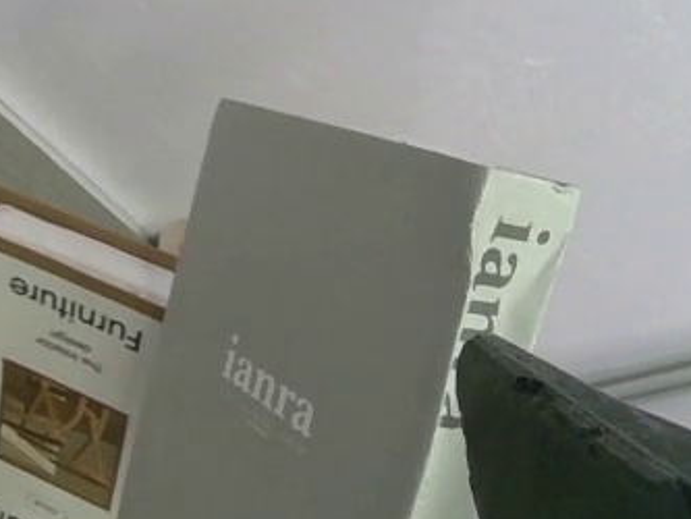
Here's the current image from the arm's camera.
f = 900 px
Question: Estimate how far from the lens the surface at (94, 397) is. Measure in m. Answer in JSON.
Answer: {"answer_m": 0.446}

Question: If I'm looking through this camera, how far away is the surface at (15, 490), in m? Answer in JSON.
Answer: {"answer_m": 0.493}

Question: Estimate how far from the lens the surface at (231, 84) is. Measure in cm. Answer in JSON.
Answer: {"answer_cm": 72.5}

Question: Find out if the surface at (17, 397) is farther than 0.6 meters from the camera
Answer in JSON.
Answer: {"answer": false}

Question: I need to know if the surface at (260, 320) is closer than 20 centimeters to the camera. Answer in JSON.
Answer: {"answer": false}

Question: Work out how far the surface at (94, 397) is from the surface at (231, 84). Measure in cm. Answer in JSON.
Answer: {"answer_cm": 35.3}

